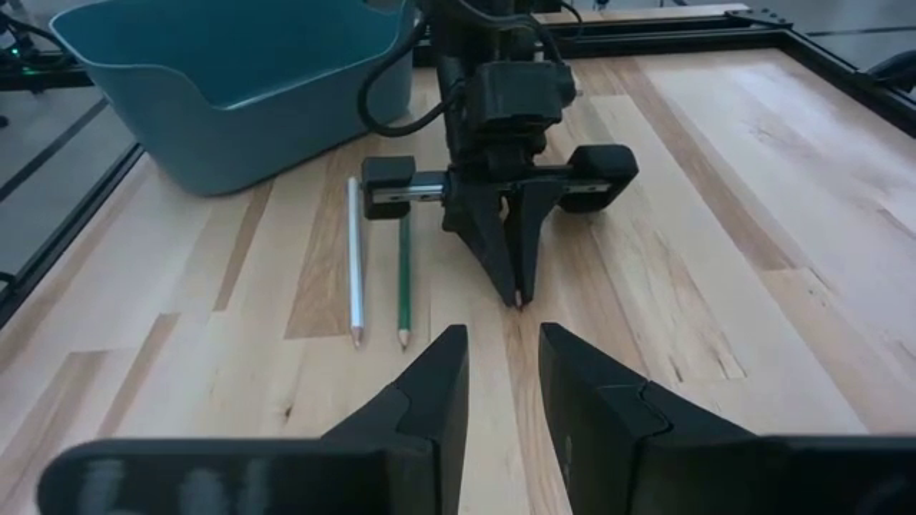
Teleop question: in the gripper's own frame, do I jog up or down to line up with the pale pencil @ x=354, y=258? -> down
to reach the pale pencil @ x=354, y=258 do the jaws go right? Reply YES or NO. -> NO
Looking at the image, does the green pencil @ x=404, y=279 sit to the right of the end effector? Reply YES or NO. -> NO
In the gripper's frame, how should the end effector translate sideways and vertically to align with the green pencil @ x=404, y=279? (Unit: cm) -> 4.8 cm left / 6.7 cm down
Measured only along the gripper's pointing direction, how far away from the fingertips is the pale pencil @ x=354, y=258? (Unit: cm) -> 21.3 cm
